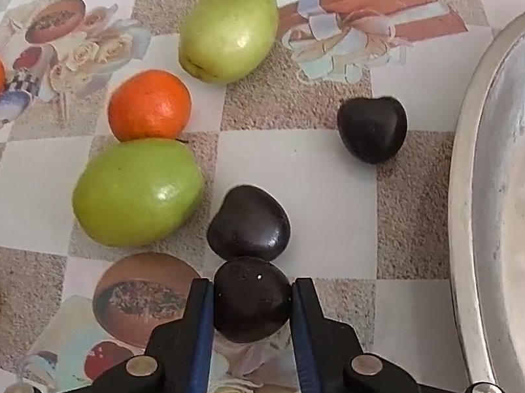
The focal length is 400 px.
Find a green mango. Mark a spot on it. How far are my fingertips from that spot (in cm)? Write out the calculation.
Where the fingertips would meet: pixel (250, 298), depth ≈ 12.9 cm
Green mango: pixel (138, 190), depth ≈ 13.2 cm
Forward = object depth − fingertip depth = 13.2 − 12.9 = 0.3 cm
Right of the fingertips ≈ -3.8 cm
Down from the fingertips ≈ -3.5 cm
Distance = √(forward² + right² + down²) = √(0.3² + (-3.8)² + (-3.5)²) = 5.2 cm
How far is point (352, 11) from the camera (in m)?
0.179
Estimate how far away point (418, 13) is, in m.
0.171
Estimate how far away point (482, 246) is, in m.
0.114
